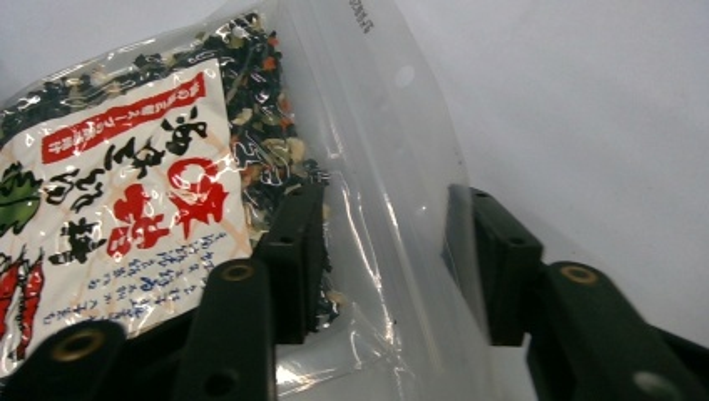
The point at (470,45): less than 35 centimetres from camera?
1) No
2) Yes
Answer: 2)
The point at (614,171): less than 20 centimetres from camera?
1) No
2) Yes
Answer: 2)
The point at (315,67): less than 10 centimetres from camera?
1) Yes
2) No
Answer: 2)
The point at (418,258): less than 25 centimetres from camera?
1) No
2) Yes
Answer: 2)
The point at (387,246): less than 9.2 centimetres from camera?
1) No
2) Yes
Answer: 1)
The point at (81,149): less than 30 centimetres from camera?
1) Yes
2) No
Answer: 1)
